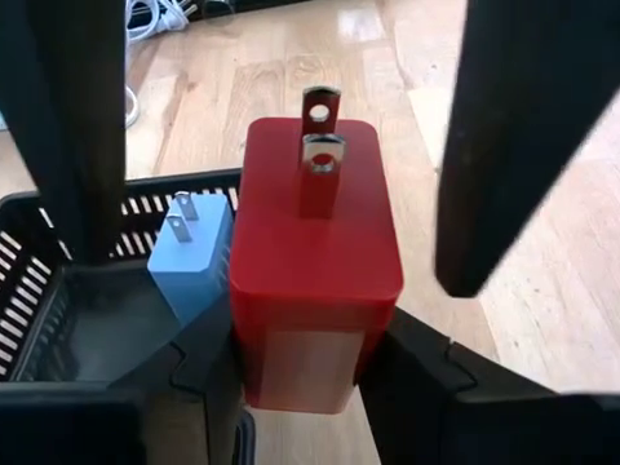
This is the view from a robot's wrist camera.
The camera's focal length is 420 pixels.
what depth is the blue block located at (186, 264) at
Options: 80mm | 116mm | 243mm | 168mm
168mm
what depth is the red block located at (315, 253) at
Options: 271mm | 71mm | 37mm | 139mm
71mm
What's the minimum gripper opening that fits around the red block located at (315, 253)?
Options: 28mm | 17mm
28mm
